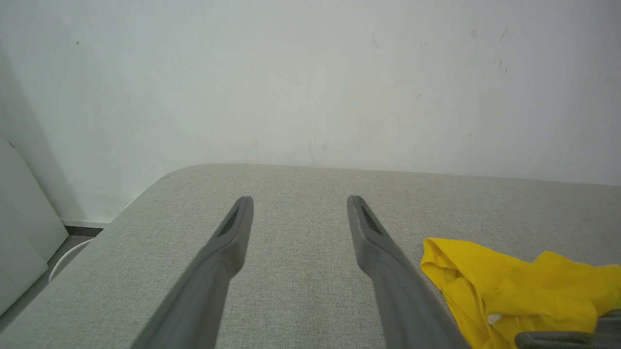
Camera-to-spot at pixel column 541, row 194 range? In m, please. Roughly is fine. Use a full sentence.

By my estimate, the spot at pixel column 541, row 194 is 0.38m from the camera.

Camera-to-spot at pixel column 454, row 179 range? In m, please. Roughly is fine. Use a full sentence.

By my estimate, the spot at pixel column 454, row 179 is 0.42m from the camera.

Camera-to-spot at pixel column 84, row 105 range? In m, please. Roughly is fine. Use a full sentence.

By my estimate, the spot at pixel column 84, row 105 is 0.55m from the camera.

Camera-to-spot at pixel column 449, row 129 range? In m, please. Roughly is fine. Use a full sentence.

By my estimate, the spot at pixel column 449, row 129 is 0.58m from the camera.

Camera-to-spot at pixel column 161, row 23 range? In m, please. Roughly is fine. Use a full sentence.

By my estimate, the spot at pixel column 161, row 23 is 0.46m from the camera.

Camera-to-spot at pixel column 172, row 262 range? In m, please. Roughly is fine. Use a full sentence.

By my estimate, the spot at pixel column 172, row 262 is 0.25m from the camera.

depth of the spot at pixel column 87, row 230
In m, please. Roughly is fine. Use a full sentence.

The camera is separated from the spot at pixel column 87, row 230 by 0.73m.

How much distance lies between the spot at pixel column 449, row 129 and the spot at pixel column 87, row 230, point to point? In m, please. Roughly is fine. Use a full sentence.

The segment joining the spot at pixel column 449, row 129 and the spot at pixel column 87, row 230 has a length of 1.10m.

